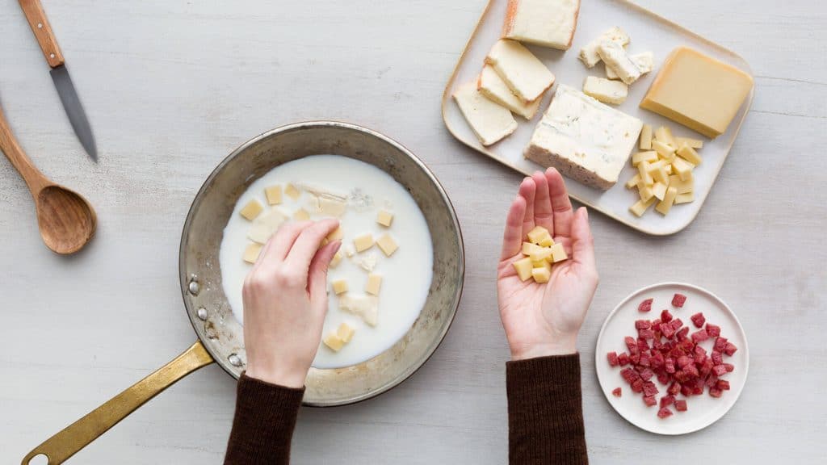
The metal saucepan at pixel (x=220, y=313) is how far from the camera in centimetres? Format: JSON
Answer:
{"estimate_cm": 86.8}
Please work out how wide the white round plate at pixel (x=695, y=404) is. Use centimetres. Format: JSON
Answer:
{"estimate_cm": 15.0}
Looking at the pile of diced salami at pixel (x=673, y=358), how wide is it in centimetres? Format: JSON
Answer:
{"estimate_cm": 12.5}
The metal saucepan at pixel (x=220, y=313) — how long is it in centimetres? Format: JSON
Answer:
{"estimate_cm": 47.6}
